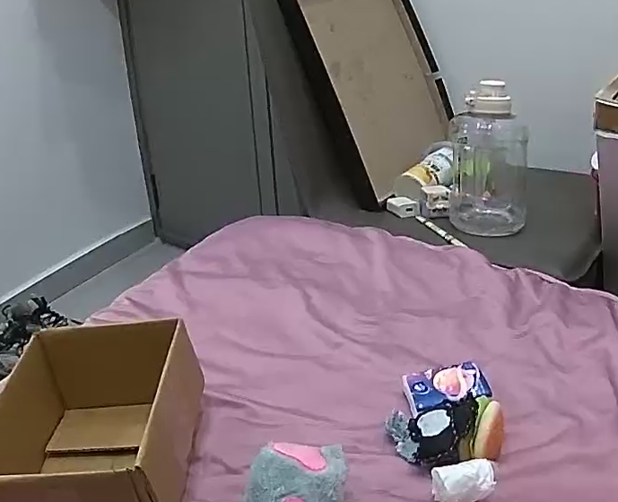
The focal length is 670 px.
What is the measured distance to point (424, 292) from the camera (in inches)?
30.72

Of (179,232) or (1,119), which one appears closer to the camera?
(1,119)

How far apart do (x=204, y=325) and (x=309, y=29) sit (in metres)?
0.54

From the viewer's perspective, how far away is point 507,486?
49.3cm

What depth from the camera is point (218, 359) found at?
0.70 meters

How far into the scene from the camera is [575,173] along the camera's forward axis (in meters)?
1.22

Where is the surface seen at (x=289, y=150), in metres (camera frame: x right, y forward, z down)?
(-0.031, 1.064, -0.162)

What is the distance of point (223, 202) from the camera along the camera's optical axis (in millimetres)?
1889

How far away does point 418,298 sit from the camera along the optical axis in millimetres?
772

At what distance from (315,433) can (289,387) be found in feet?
0.25

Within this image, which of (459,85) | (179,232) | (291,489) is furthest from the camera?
(179,232)

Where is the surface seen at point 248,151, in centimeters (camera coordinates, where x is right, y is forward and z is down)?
(-15.7, 175.3, -26.4)

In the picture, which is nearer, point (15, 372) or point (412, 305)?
point (15, 372)

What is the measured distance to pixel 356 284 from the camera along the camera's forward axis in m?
0.81

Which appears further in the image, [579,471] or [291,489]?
[579,471]

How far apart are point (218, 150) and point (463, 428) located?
56.02 inches

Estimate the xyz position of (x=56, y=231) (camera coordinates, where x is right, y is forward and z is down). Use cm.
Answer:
(-71.3, 181.2, -7.5)

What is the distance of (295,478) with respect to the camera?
1.418 ft

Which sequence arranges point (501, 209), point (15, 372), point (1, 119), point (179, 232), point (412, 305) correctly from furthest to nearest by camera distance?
point (179, 232) → point (1, 119) → point (501, 209) → point (412, 305) → point (15, 372)

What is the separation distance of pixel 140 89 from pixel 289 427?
1549 millimetres

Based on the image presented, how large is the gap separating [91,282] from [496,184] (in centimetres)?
131.5

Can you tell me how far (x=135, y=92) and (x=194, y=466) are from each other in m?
1.58

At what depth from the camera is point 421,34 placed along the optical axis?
1.31 meters
